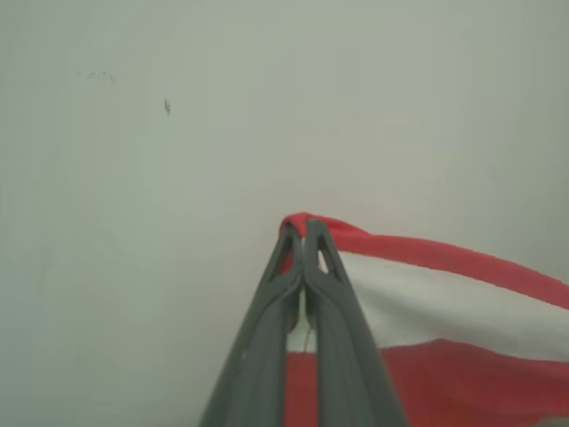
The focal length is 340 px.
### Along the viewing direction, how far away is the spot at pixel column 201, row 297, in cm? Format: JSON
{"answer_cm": 32.1}

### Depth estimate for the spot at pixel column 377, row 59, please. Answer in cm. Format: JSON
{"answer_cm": 31.0}

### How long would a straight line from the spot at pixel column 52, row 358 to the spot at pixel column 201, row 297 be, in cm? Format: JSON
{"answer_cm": 13.4}

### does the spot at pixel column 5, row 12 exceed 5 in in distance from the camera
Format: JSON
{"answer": true}

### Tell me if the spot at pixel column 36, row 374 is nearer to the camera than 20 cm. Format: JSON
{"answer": false}

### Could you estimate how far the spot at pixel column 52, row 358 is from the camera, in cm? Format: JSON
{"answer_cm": 28.6}

